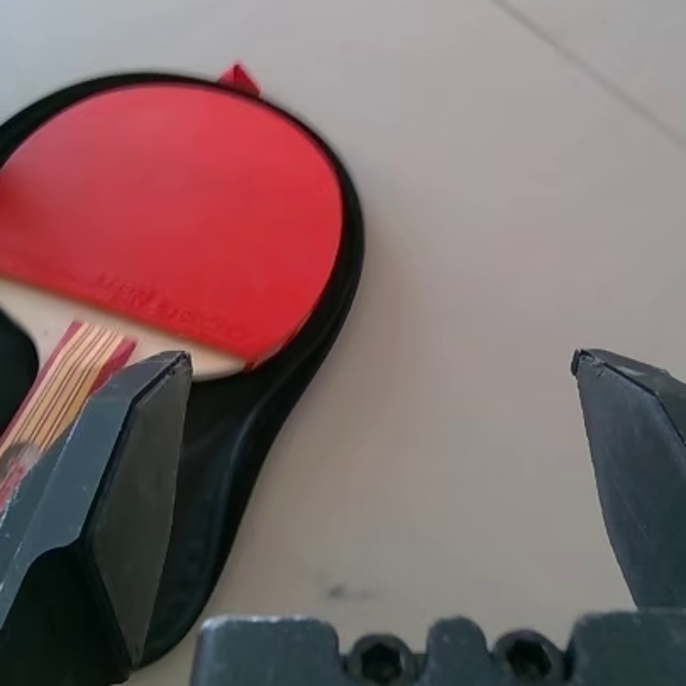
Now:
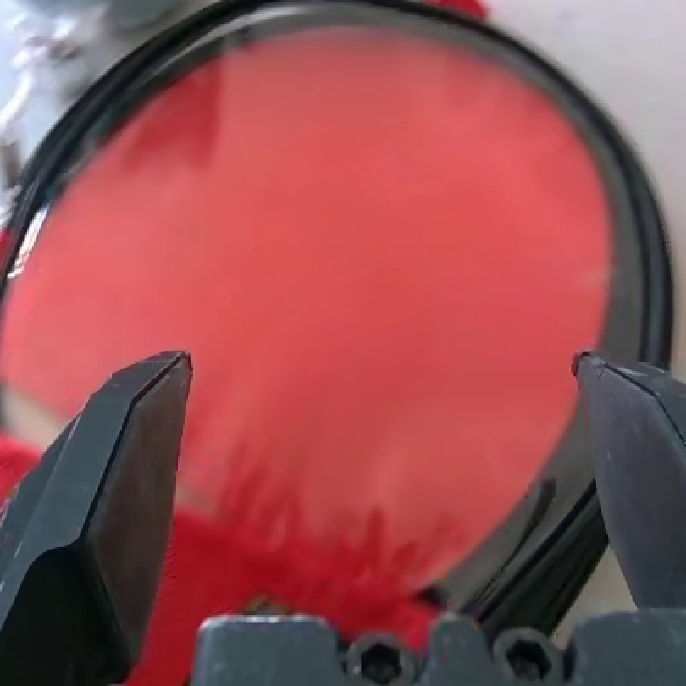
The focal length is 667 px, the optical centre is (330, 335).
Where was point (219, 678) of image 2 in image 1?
on the gripper
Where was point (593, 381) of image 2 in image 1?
on the gripper
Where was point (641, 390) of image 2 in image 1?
on the gripper
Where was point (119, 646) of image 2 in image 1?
on the gripper
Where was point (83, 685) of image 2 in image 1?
on the gripper
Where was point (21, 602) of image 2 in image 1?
on the gripper
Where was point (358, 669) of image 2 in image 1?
on the gripper
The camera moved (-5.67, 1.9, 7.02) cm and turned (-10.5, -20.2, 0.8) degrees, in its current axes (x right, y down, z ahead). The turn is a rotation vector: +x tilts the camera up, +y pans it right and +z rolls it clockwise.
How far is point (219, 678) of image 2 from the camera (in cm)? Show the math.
In image 1: it moves with the camera, so can't triangulate
Estimated depth ≈ 5.8 cm
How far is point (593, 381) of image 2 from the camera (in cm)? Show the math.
In image 1: it moves with the camera, so can't triangulate
Estimated depth ≈ 11.8 cm
